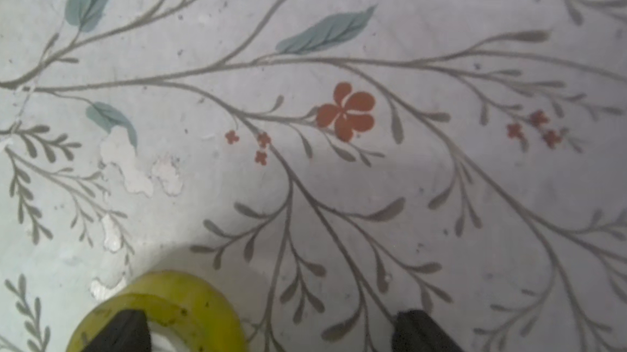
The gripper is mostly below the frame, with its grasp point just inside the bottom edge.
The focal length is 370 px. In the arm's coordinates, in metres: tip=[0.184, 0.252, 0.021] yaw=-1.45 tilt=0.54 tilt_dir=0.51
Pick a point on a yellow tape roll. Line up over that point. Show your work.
Yellow tape roll: pixel (210, 314)
Spot straight below the gripper: (279, 315)
Gap right in the image ≈ -0.018 m
Gap up in the image ≈ 0.002 m
Image right, in the arm's axes = (cos(yaw), sin(yaw)) = (cos(-1.45), sin(-1.45)) = (0.121, -0.993)
Image up, in the arm's axes = (-sin(yaw), cos(yaw)) = (0.993, 0.121)
Move = gap right × image right + gap up × image up = -0.018 × (0.121, -0.993) + 0.002 × (0.993, 0.121) = (0.000, 0.018) m
Target = tip + move = (0.184, 0.252) + (0.000, 0.018) = (0.184, 0.270) m
Distance to move = √(0.000² + 0.018²) = 0.018 m
Lined up to begin with (within 0.02 m)? 0.018 < 0.02, so yes
